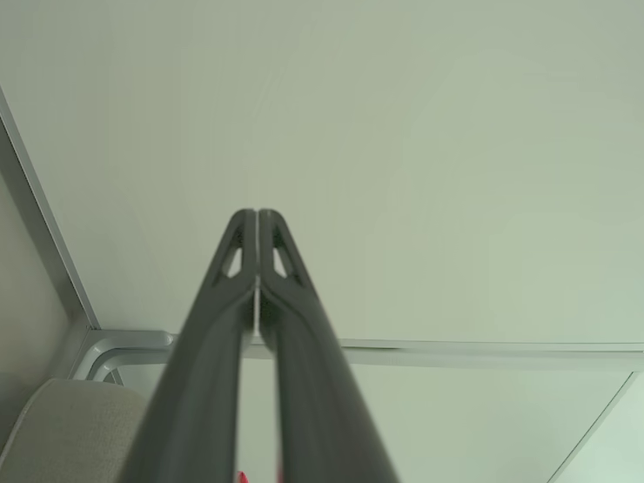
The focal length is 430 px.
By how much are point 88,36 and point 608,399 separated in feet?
4.07

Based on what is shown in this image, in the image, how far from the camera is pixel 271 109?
1.913 feet

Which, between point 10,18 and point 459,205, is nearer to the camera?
point 10,18

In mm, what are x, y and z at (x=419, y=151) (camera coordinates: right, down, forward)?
(140, -131, 631)

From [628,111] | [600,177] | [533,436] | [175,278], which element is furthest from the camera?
[533,436]

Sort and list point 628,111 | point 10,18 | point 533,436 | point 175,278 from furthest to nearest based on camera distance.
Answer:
point 533,436 → point 175,278 → point 628,111 → point 10,18

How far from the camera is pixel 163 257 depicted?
763 mm

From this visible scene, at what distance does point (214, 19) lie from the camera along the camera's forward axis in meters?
0.50

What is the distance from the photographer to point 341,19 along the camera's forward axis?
50.9 cm

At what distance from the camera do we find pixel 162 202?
2.230ft

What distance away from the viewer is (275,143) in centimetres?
62.0

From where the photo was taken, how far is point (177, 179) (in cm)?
65.3

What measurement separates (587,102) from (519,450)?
3.134ft

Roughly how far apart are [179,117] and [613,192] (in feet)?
2.09

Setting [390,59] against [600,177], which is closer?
[390,59]

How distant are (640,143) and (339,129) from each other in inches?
15.63

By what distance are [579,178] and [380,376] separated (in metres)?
0.57

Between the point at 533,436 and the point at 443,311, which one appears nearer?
the point at 443,311

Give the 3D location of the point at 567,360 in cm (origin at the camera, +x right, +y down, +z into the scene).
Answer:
(47.1, 22.8, 92.7)

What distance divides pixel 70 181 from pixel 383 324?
2.095ft

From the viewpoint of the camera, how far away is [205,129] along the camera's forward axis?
0.60 metres

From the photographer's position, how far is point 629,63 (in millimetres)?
547

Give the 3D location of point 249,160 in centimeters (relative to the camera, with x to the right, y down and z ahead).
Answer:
(-10.9, -12.5, 63.7)
